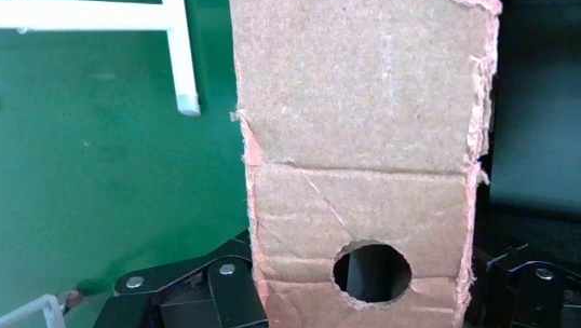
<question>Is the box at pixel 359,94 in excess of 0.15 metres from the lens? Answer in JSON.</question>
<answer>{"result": false}</answer>
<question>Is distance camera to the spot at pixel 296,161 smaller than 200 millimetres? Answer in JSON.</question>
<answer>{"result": true}</answer>
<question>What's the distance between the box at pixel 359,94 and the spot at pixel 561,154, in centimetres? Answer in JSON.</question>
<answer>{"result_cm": 32.1}</answer>
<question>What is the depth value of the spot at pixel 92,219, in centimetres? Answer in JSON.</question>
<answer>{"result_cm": 177.6}</answer>
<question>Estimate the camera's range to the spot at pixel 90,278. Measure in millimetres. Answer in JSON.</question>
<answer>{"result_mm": 1942}</answer>
